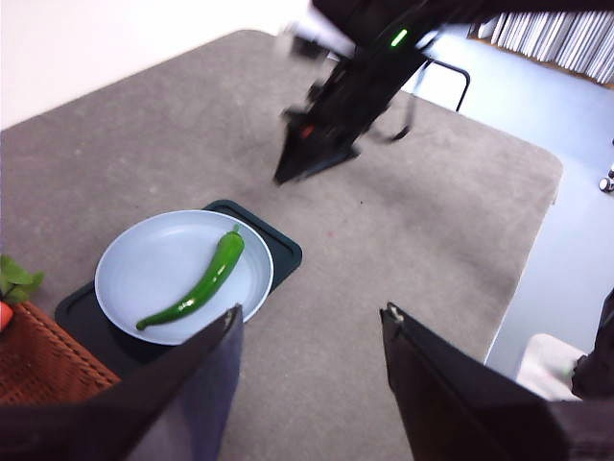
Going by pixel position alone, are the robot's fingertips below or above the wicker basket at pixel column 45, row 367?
Above
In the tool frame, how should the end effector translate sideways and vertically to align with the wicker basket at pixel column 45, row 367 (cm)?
Left 26.5 cm; down 20.6 cm
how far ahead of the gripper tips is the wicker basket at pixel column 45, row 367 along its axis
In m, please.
0.243 m
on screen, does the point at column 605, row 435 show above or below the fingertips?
Below
